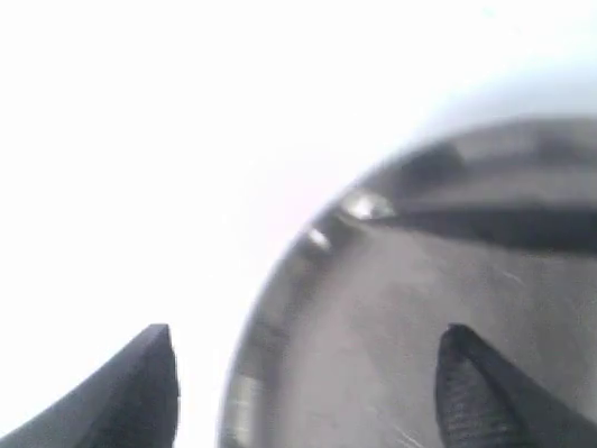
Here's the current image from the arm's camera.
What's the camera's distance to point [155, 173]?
It's 33.8 centimeters away.
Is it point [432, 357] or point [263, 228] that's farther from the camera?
Point [263, 228] lies farther out.
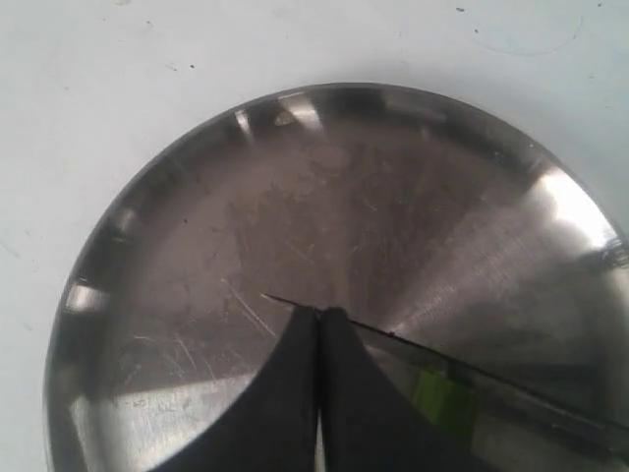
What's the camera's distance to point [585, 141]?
It's 24.3 centimeters away.
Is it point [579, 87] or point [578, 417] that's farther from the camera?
Point [579, 87] lies farther out.
